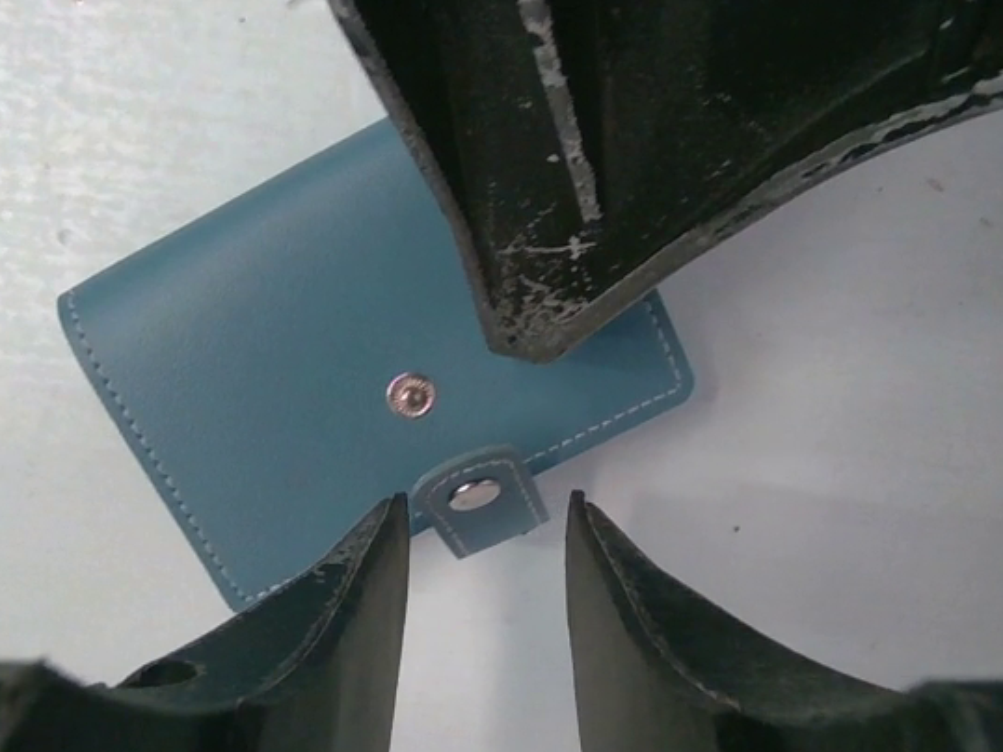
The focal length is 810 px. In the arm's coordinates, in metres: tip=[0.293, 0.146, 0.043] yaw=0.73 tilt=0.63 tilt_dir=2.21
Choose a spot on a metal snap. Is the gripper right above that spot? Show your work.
Metal snap: at (477, 494)
Where the gripper would land: (483, 512)
Error right in the picture ≈ -0.001 m
Error up in the picture ≈ 0.005 m
Picture right, in the arm's axes = (cos(yaw), sin(yaw)) = (cos(0.73), sin(0.73)) = (0.745, 0.667)
Picture up, in the arm's axes = (-sin(yaw), cos(yaw)) = (-0.667, 0.745)
Move = error right · picture right + error up · picture up = -0.001 · (0.745, 0.667) + 0.005 · (-0.667, 0.745) = (-0.004, 0.003) m
Goal = tip + move = (0.293, 0.146) + (-0.004, 0.003) = (0.289, 0.149) m
Length of the move = √((-0.004)² + 0.003²) = 0.005 m
Lined up (within 0.02 m)? 0.005 < 0.02, so yes
